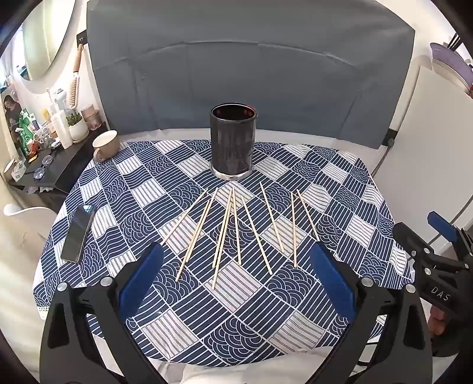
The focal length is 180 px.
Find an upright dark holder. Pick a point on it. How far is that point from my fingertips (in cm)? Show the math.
Where the fingertips would meet: at (235, 239), depth ≈ 13.1 cm
Upright dark holder: at (233, 142), depth ≈ 38.3 cm
Ahead = object depth − fingertip depth = 38.3 − 13.1 = 25.2 cm
Right of the fingertips ≈ -0.4 cm
Down from the fingertips ≈ -14.3 cm
Distance = √(ahead² + right² + down²) = √(25.2² + (-0.4)² + (-14.3)²) = 29.0 cm
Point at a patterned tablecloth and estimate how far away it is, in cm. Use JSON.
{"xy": [242, 313], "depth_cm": 25.4}
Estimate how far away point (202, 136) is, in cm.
61.4
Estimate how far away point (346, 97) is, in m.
0.48
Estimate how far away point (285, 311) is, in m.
0.26
